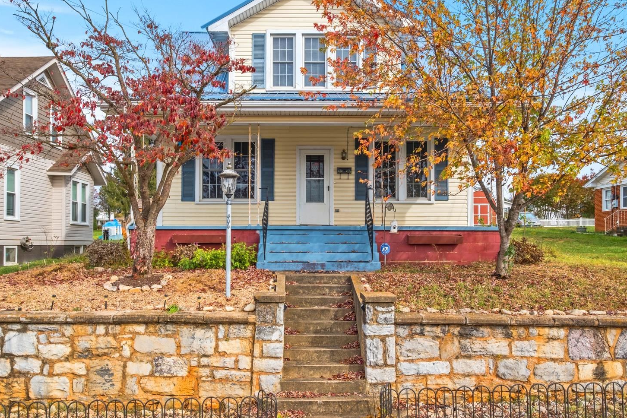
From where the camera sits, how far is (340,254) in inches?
405

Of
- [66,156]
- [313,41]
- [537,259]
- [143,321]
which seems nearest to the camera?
[143,321]

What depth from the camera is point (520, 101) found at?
25.4ft

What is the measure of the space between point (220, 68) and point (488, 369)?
616cm

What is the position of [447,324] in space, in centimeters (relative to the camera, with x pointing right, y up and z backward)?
(154, -132, -630)

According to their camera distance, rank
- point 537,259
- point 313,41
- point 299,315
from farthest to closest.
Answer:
point 313,41 → point 537,259 → point 299,315

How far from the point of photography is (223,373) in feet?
20.3

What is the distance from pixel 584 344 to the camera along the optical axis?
6.35 m

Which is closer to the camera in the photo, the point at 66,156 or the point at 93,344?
the point at 93,344

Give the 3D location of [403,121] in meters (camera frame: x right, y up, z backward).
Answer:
(1.51, 1.47, -9.05)

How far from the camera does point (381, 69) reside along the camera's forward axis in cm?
864

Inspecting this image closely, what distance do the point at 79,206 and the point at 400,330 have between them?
17.0 metres

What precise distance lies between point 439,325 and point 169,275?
4.74 meters

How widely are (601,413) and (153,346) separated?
4983mm

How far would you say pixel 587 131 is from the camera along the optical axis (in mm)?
7606

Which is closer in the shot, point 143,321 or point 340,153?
point 143,321

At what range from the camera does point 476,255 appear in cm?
1149

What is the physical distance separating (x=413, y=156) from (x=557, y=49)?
263 cm

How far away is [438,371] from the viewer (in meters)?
6.34

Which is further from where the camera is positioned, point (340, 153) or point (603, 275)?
point (340, 153)

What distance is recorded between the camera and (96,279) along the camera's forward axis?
29.5 ft

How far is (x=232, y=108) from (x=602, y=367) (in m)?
7.88

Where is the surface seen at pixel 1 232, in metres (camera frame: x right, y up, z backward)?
(-8.93, -0.67, -15.48)
